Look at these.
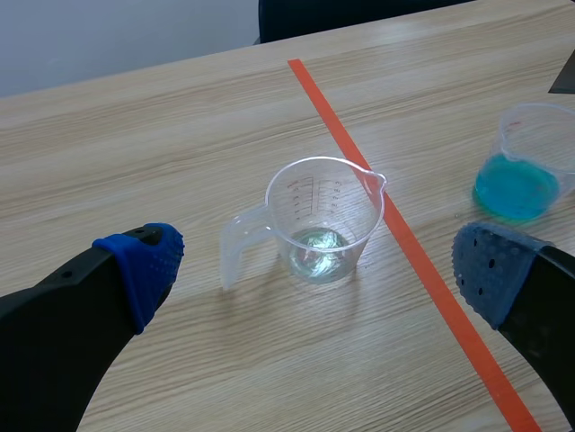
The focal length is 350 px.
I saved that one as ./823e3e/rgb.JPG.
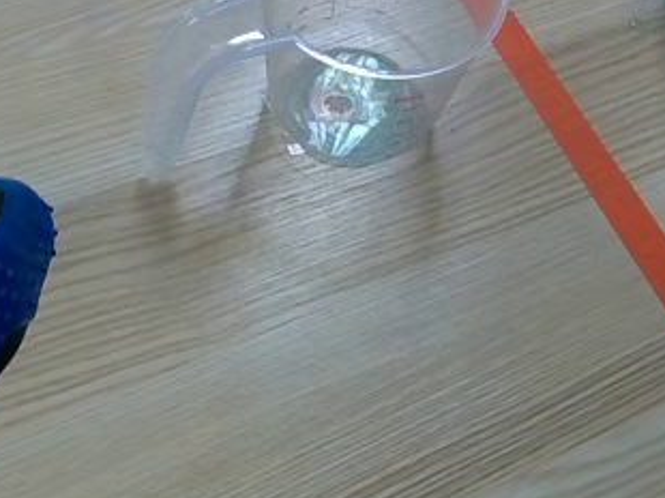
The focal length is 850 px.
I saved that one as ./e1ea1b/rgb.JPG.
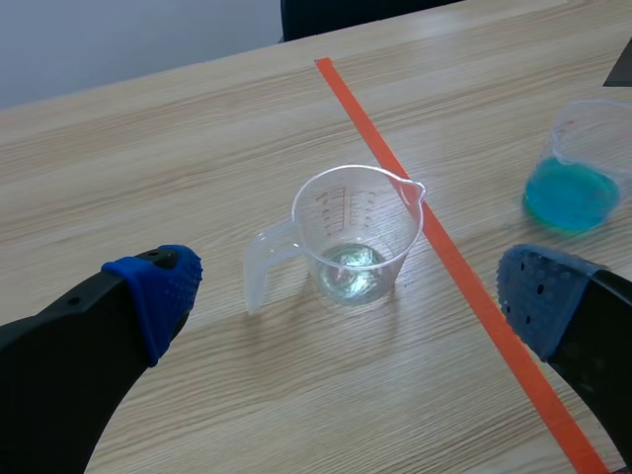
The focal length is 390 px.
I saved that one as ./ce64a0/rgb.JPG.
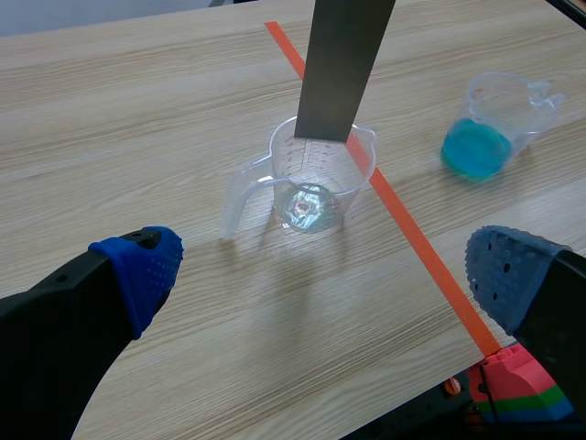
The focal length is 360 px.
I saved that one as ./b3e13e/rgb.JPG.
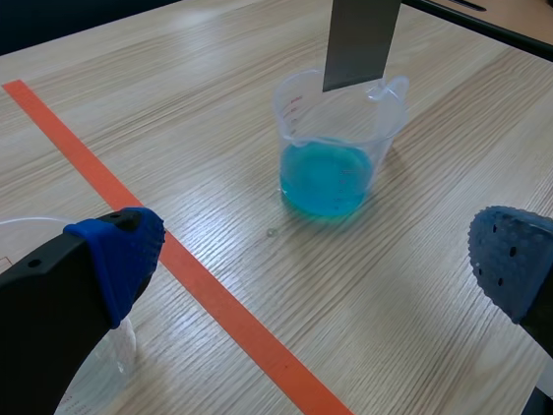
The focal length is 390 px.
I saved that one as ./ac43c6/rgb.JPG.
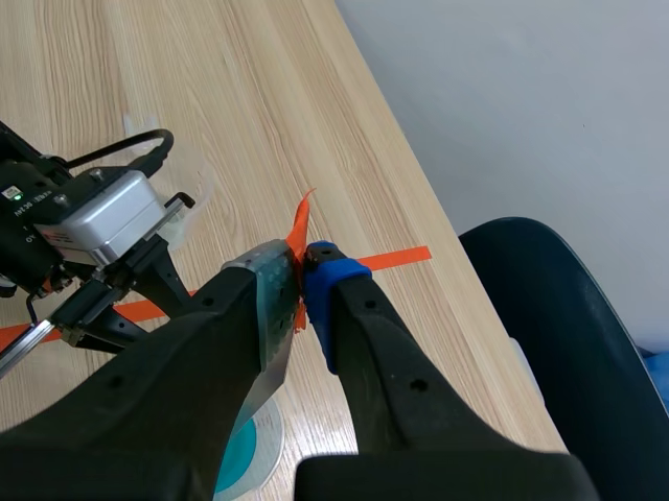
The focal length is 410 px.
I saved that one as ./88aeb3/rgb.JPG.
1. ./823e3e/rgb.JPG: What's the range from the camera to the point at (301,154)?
42.9 cm
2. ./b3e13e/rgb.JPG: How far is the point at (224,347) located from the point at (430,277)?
20.9 cm
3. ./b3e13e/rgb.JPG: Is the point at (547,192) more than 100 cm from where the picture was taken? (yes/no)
no
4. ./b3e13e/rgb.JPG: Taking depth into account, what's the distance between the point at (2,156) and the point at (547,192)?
61.8 cm
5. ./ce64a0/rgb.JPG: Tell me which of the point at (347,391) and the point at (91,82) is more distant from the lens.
the point at (91,82)
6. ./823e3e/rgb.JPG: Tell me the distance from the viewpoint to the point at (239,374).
29.0 cm
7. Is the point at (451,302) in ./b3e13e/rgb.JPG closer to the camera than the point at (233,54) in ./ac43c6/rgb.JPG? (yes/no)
yes
